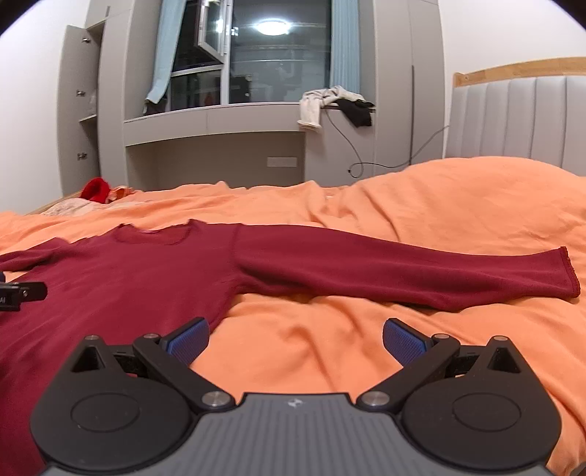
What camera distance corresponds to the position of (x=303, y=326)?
24.6 centimetres

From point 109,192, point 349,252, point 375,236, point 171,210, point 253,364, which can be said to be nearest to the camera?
point 253,364

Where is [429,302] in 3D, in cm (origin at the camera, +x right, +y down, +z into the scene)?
(13.8, 4.7, 25.5)

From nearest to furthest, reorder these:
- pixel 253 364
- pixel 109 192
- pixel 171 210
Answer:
1. pixel 253 364
2. pixel 171 210
3. pixel 109 192

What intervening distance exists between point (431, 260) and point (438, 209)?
0.158 meters

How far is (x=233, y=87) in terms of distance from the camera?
2.166 metres

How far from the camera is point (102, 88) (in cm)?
140.8

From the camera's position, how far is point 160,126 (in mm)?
1617

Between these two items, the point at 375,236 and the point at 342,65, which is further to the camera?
the point at 342,65

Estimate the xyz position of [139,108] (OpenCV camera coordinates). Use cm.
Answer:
(-127.7, -121.4, 170.5)

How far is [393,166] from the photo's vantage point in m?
1.768

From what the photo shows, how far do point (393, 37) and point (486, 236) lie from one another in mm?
1912

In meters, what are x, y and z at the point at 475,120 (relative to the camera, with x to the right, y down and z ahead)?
(0.850, -0.648, 0.956)

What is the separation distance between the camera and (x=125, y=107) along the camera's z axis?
5.043ft

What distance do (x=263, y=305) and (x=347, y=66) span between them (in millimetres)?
2312

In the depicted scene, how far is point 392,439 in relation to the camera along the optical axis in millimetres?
47

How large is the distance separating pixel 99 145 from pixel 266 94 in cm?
156.3

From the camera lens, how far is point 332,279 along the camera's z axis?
0.915 feet

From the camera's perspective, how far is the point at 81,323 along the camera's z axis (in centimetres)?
20.6

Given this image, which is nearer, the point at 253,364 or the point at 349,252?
the point at 253,364

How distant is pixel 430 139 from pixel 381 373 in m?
1.978

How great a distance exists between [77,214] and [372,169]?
1766 millimetres

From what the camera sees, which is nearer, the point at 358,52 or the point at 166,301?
the point at 166,301
